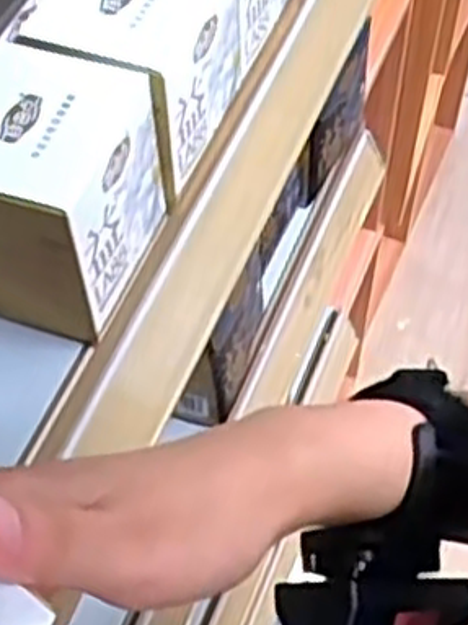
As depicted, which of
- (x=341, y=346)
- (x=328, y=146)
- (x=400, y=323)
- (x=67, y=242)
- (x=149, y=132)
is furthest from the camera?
(x=400, y=323)

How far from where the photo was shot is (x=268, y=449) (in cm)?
29.9

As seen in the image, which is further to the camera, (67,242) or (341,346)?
(341,346)

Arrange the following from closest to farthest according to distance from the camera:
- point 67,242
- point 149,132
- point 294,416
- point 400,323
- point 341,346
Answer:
point 294,416 → point 67,242 → point 149,132 → point 341,346 → point 400,323

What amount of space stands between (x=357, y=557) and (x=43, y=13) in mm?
236

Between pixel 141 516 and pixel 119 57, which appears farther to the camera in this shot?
pixel 119 57

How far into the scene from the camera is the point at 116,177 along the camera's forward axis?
14.14 inches

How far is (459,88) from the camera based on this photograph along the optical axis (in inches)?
70.48

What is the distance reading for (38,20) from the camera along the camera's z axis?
1.299 feet

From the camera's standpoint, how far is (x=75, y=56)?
37.2 cm

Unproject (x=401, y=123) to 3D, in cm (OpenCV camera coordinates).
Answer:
(19.5, -22.0, 121.1)

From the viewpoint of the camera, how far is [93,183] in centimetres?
35.1

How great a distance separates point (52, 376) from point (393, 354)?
1326 millimetres

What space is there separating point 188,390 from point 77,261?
0.284 meters

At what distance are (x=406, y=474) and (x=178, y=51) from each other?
17.8 centimetres

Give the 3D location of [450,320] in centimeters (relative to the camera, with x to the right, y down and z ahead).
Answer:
(35.2, 1.3, 170.3)

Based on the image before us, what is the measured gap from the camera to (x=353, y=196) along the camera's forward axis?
30.21 inches

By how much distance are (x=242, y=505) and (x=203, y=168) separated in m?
0.196

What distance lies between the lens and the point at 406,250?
66.36 inches

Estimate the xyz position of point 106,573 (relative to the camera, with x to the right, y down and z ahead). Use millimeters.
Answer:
(-31, 63, 246)

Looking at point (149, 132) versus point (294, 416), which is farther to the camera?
point (149, 132)

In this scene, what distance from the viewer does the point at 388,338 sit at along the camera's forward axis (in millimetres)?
1693

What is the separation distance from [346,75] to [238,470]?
1.515 feet
